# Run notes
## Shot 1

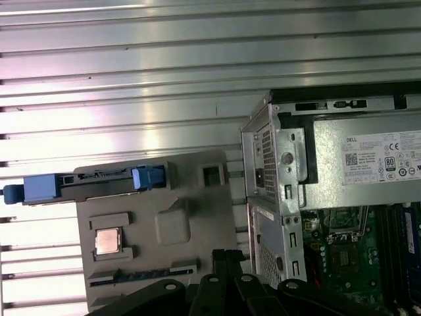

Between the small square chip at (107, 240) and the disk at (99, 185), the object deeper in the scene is the small square chip.
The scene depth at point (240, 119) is 384 mm.
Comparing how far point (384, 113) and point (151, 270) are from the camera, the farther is point (151, 270).
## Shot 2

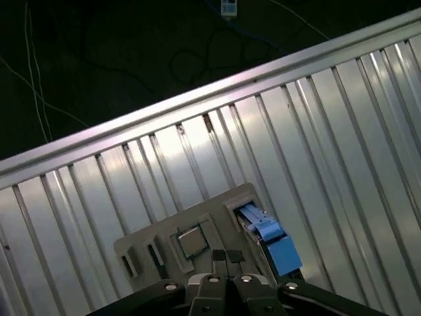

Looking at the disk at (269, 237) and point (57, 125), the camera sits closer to the disk at (269, 237).
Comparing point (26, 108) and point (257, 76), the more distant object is point (26, 108).
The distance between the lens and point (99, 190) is 360 mm.
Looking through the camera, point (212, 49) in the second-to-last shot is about 389 mm away.
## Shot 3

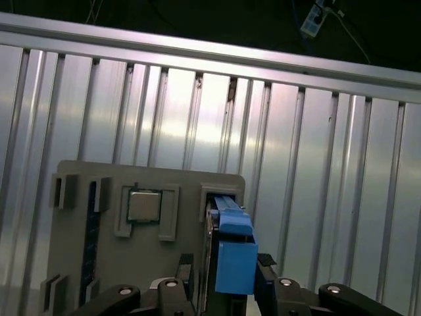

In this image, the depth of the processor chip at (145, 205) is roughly 277 mm.
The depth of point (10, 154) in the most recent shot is 294 mm.
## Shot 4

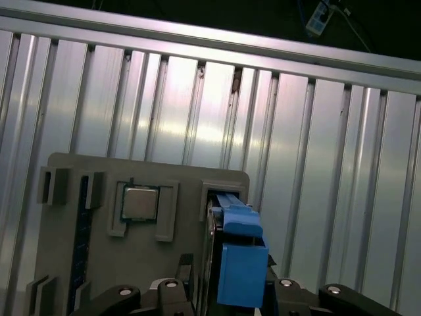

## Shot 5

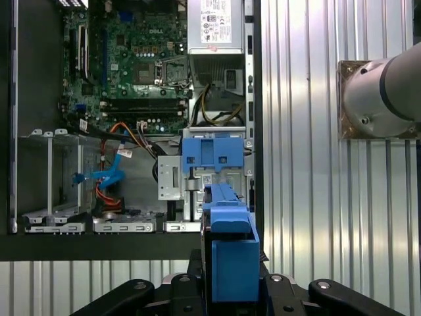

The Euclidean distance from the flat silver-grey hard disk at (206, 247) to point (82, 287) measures 520 mm.
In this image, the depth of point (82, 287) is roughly 515 mm.
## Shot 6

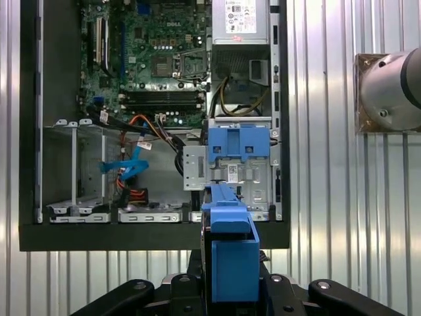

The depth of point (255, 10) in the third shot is 1156 mm.
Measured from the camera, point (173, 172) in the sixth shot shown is 518 mm away.
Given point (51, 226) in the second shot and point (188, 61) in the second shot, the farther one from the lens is point (188, 61) in the second shot.
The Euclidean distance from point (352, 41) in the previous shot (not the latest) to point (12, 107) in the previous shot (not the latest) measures 615 mm.
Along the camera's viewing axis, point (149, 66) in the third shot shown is 300 mm out.
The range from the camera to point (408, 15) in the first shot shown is 399 mm.
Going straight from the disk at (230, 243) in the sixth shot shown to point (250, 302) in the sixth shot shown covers 28 mm.
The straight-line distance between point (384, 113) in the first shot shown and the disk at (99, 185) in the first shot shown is 252 mm.
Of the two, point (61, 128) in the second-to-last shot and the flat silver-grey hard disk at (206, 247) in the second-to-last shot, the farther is point (61, 128) in the second-to-last shot.
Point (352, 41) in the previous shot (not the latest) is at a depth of 531 mm.
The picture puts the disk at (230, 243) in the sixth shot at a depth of 110 mm.
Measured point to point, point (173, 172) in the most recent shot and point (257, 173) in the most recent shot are 212 mm apart.
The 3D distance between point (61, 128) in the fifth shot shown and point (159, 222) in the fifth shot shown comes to 283 mm.
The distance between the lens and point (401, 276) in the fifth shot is 518 mm.
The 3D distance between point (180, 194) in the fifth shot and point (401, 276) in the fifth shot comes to 490 mm.
